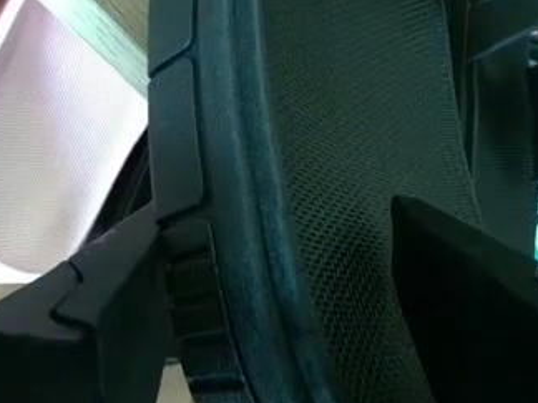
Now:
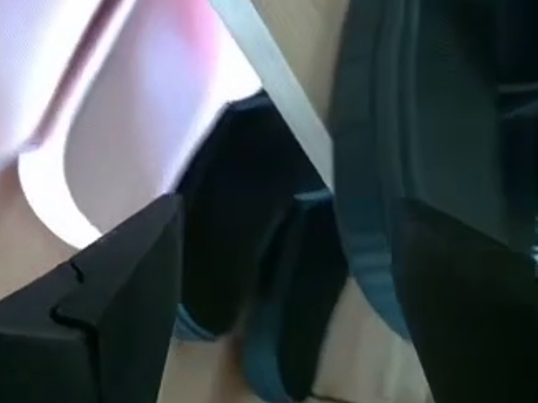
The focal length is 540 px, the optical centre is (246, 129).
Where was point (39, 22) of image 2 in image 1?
out of view
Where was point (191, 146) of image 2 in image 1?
[128, 145]
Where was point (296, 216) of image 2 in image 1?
hidden
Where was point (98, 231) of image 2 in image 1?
[4, 263]
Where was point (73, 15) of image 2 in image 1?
out of view
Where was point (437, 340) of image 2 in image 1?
on the gripper
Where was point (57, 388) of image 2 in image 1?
on the gripper
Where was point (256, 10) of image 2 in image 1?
out of view
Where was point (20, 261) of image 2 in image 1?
out of view
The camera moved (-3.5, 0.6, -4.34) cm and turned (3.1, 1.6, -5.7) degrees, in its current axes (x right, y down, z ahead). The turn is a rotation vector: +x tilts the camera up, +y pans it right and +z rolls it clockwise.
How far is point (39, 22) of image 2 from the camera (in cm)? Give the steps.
In image 1: out of view, so can't triangulate
Estimated depth ≈ 23.0 cm
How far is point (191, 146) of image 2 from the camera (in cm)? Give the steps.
In image 1: (128, 145)
Lens distortion: small
Without the rotation = (128, 145) rotated by (-3.1, -1.6, 5.7) degrees = (109, 162)
Disparity in x = 109 − 191 = -82 px
Pixels from centre = 109 − 246 = -137 px
Depth = (focal length × move right − pixels from centre × move ahead) / disparity = (540 × (-3.5) − (-137) × (-4.34)) / (-82) = (-1890 − 594.58) / (-82) = -2484.58 / (-82) = 30.3 cm
